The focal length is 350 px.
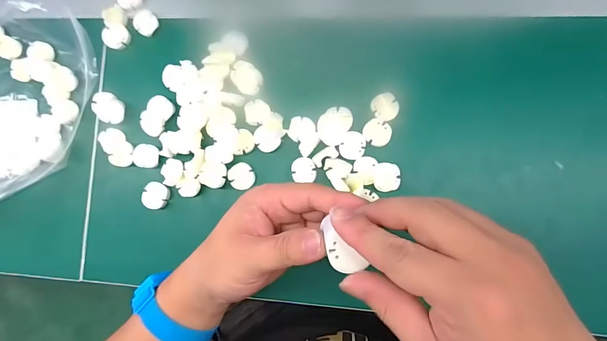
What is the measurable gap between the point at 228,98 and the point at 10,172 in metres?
0.256

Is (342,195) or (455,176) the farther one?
(455,176)

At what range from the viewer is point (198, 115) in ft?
1.168

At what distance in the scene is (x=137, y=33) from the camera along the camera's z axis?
38.5 centimetres

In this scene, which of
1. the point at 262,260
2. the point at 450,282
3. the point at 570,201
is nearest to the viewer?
the point at 450,282

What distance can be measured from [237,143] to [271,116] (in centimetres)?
4.4

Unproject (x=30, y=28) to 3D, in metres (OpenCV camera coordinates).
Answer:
(-0.313, -0.162, 0.398)

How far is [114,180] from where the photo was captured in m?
0.384

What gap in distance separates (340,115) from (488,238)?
0.663 ft

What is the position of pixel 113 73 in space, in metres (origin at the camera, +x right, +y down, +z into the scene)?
(-0.217, -0.111, 0.396)

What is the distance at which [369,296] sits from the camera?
19.3 cm

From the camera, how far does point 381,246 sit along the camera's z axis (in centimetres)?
17.3

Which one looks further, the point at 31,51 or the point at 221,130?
the point at 31,51

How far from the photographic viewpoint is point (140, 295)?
278 mm

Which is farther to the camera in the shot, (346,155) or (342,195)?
(346,155)

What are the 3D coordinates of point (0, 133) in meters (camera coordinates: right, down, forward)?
(-0.353, -0.043, 0.404)

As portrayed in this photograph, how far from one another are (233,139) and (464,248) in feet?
0.827

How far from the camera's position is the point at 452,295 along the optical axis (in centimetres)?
15.3

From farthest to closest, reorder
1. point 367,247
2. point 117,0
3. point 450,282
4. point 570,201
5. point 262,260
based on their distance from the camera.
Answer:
point 117,0 > point 570,201 > point 262,260 > point 367,247 > point 450,282

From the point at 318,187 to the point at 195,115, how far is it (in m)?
0.183

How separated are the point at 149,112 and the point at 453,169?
318mm

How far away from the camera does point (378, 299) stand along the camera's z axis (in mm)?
191

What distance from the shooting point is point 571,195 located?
0.328 meters
